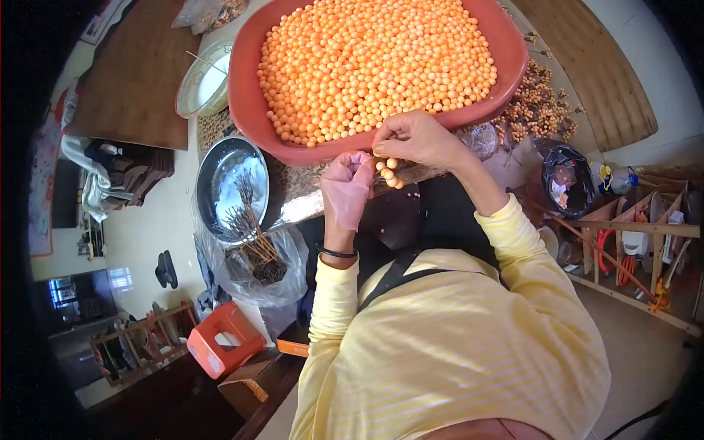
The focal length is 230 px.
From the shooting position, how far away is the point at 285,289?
2.383 ft

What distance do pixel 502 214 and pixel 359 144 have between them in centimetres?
24.1

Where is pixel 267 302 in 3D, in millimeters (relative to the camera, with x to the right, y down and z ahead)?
(-384, 295, 705)

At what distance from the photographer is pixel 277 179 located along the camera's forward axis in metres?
0.38

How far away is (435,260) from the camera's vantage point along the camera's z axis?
346mm

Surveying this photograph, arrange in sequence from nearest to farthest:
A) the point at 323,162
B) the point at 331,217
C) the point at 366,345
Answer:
1. the point at 366,345
2. the point at 331,217
3. the point at 323,162

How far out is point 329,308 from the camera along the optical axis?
31.8 cm

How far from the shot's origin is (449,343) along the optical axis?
0.19 metres

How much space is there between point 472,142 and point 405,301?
0.27 metres

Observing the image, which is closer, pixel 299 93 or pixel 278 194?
pixel 299 93

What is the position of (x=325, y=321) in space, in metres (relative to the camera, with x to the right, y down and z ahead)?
(-0.076, 0.157, 0.322)

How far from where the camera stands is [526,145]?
71.8 centimetres

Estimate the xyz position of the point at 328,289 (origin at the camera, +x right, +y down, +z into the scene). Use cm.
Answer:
(-6.8, 10.2, 31.8)

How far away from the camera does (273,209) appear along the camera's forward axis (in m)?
0.39

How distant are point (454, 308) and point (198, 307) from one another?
136.5 centimetres

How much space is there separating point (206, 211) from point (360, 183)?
0.34 meters

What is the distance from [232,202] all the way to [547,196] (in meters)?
0.91

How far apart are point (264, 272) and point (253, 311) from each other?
0.30m

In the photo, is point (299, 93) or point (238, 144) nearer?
point (299, 93)

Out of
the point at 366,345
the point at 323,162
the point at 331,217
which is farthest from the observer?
the point at 323,162

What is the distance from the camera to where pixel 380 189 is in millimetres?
357

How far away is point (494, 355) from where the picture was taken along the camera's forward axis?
158 mm
